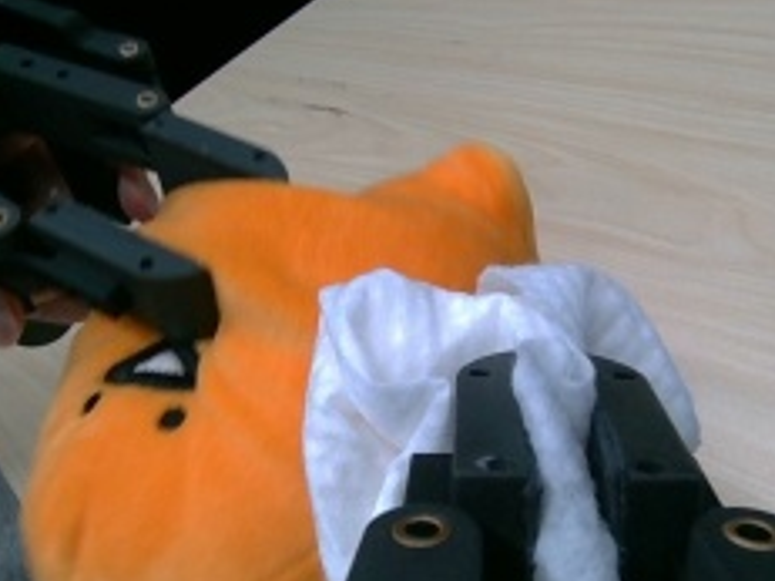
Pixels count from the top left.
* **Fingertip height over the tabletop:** 9.7 centimetres
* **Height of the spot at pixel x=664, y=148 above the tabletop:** 0.0 centimetres
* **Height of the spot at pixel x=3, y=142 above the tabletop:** 12.8 centimetres
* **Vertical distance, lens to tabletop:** 18.3 centimetres
